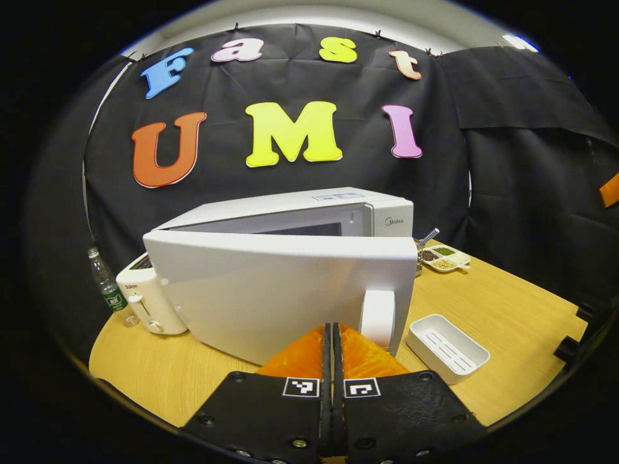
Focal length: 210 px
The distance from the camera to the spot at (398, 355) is 239 mm.
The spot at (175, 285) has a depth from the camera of 204 mm.
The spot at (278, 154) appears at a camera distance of 652 mm.
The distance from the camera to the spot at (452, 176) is 751 mm.
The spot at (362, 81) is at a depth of 637 mm.
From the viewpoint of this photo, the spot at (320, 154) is 687 mm away.
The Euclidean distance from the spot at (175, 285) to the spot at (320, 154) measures 650 mm.
